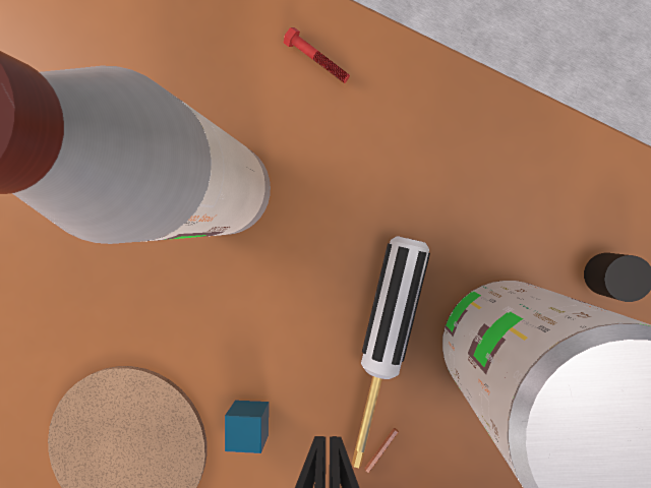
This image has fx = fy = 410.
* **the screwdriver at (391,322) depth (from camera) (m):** 0.220
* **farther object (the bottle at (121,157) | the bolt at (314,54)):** bolt
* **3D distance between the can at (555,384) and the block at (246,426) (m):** 0.166
